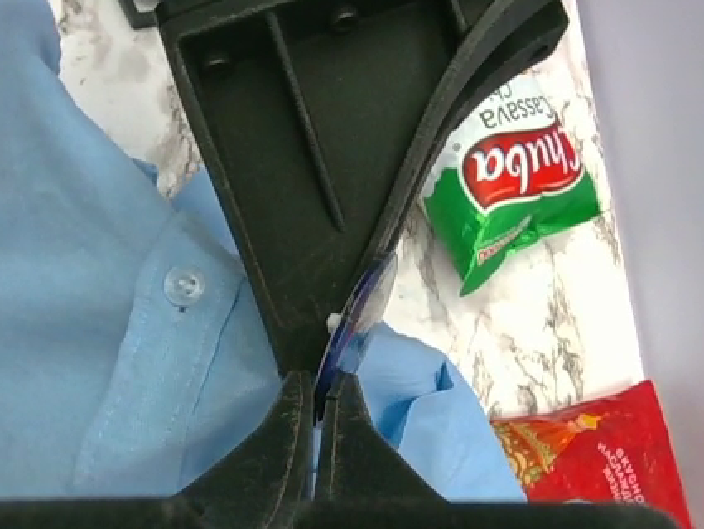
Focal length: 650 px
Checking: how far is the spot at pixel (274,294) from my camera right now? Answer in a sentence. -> The depth is 0.155 m.
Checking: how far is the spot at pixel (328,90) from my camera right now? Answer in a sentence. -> The depth is 0.153 m.
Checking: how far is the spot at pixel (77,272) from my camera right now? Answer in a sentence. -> The depth is 0.207 m.
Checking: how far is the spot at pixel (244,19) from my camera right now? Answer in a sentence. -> The depth is 0.141 m.
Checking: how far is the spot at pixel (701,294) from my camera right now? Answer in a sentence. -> The depth is 0.527 m.
